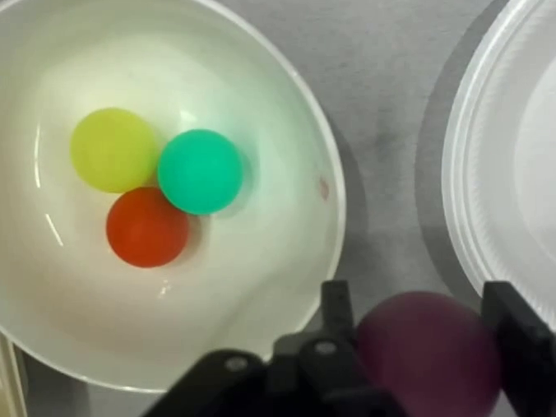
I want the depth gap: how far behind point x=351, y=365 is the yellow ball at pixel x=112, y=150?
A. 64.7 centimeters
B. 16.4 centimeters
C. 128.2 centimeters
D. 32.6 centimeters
B
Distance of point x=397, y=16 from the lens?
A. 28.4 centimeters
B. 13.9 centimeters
A
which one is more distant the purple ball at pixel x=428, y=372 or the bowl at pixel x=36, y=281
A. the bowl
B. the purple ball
A
